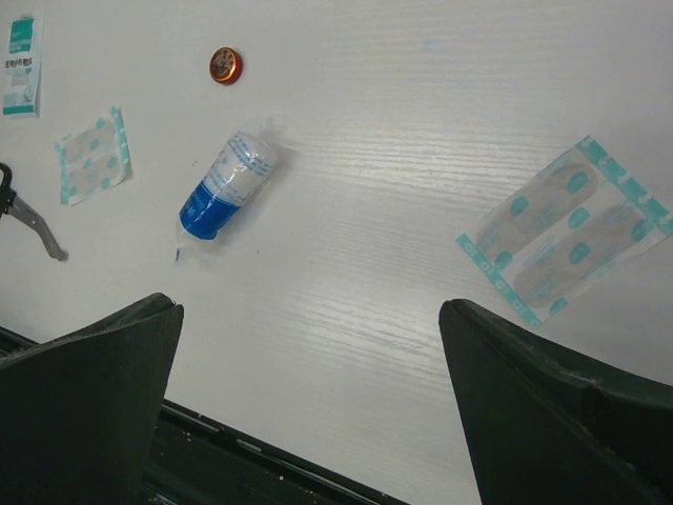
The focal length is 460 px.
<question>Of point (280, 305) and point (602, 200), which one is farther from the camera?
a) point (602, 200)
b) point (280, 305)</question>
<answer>b</answer>
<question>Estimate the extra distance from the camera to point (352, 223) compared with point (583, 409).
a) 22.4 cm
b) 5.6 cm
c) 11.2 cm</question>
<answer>a</answer>
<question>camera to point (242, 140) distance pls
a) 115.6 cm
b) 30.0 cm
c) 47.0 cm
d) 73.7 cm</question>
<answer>b</answer>
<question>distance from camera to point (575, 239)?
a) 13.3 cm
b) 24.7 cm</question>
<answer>b</answer>
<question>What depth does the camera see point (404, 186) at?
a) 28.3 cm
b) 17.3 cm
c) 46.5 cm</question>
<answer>a</answer>
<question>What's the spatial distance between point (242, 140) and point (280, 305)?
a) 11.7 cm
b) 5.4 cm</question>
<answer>a</answer>
